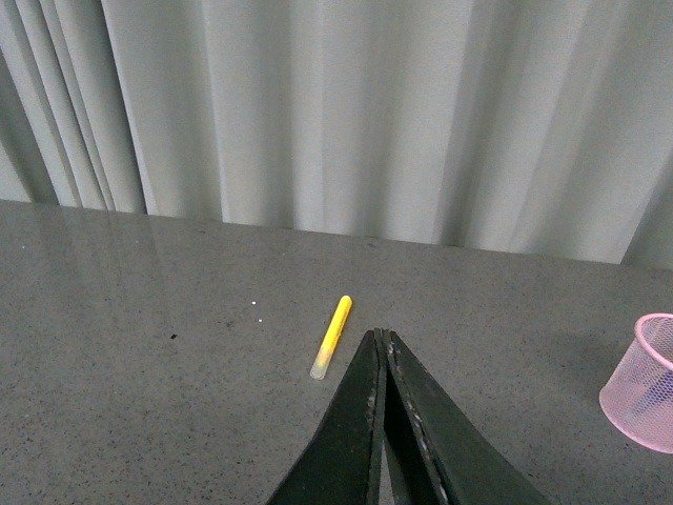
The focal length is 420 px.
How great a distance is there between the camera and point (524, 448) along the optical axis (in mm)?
381

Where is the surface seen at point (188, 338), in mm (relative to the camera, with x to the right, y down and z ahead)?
(-169, 91, 482)

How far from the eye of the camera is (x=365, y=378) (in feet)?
0.261

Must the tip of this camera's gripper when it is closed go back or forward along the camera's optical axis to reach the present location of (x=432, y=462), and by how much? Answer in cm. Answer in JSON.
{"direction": "back", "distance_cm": 4.0}

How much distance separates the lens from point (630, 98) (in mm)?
552

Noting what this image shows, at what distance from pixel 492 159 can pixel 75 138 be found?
65.8 cm

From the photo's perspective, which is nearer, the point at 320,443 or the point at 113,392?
the point at 320,443

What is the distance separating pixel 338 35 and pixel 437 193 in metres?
0.260

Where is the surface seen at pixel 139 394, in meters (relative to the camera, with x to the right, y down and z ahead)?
(-0.194, 0.133, 0.411)

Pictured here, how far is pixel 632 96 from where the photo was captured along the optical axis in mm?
550

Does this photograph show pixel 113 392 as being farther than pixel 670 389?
Yes

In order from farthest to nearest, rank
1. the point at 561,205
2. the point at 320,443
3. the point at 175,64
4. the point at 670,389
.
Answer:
the point at 561,205
the point at 175,64
the point at 670,389
the point at 320,443

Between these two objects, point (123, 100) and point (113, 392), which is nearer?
point (113, 392)

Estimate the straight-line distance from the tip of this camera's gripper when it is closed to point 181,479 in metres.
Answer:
0.319

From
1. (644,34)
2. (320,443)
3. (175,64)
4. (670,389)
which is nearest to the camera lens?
(320,443)

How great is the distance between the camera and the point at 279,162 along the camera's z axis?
0.664 metres

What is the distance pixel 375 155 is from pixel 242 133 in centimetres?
20.3

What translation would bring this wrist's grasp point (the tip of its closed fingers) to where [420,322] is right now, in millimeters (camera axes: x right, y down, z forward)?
(96, 58, 423)

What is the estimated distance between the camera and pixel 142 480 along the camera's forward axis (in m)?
0.340

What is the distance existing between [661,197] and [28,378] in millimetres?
850

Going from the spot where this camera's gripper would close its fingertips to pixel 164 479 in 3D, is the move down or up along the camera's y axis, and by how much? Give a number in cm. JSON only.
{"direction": "down", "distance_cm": 15.9}

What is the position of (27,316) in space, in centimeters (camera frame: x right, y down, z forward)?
(-37.1, 6.9, 50.1)

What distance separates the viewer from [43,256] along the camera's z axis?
612 mm

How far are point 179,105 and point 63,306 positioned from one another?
0.332m

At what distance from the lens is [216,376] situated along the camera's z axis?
1.432 ft

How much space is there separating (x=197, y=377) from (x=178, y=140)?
0.403m

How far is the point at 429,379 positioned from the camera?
0.081 meters
